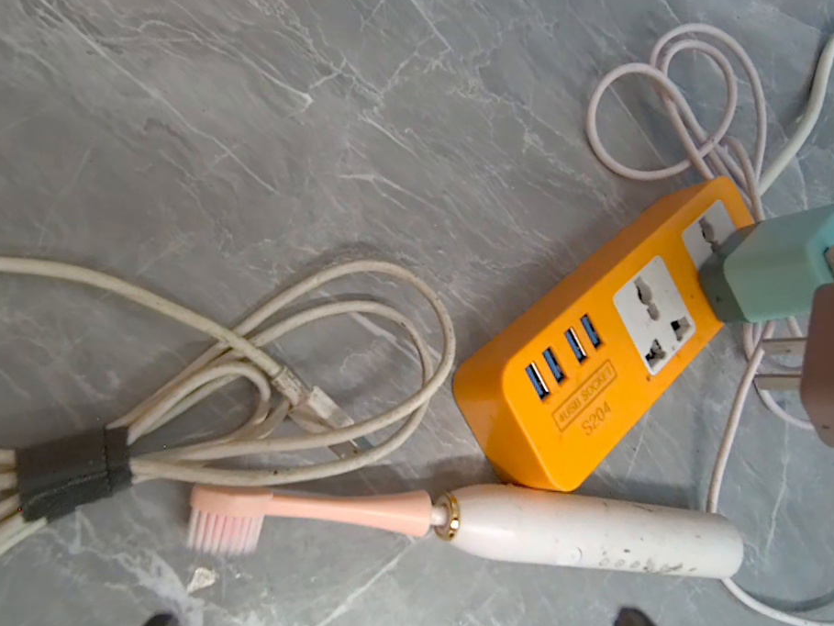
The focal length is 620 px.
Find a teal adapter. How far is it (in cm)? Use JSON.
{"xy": [765, 275], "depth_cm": 23.5}
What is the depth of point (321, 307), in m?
0.21
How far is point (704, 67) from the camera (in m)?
0.33
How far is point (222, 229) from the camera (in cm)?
20.2
